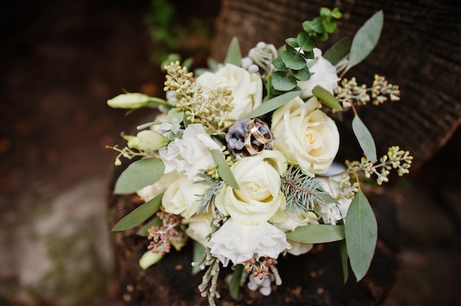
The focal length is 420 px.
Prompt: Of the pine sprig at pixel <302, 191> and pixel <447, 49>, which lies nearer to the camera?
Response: pine sprig at pixel <302, 191>

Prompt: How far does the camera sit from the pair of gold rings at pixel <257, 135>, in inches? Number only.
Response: 13.6

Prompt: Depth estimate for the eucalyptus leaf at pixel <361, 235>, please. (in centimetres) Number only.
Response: 33.8

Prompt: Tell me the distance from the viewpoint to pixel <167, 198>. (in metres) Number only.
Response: 0.363

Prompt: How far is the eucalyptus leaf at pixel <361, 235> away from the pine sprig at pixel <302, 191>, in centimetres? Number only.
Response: 5.8

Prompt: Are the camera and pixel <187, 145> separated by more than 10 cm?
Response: yes

